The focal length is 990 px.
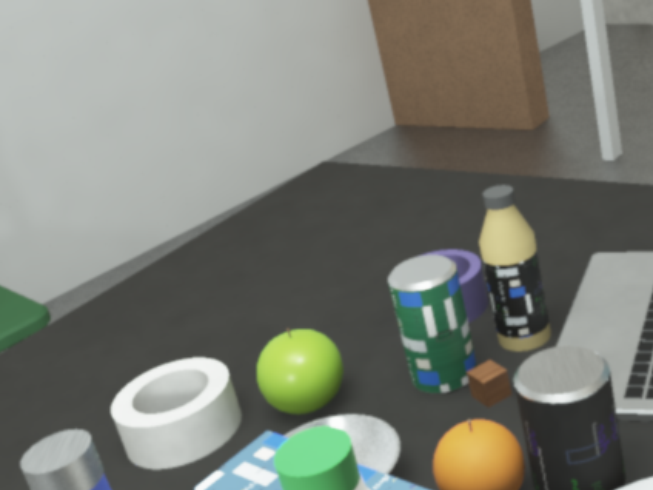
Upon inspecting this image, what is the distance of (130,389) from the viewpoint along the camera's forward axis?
3.343ft

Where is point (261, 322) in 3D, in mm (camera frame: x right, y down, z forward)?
(-75, 91, 1187)

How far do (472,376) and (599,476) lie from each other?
0.655ft

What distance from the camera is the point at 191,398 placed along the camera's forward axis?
104.2cm

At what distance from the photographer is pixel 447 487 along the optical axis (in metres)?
0.769

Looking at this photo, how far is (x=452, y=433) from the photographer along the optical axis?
0.785 metres

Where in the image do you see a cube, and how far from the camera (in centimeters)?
(488,384), 90.7 centimeters

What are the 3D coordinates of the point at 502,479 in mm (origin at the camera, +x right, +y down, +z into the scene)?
(135, 180, 756)

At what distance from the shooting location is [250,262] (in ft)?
4.448

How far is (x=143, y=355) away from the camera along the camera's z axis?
3.891ft

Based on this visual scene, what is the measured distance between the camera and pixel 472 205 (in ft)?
4.431

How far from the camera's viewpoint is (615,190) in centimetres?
128.2
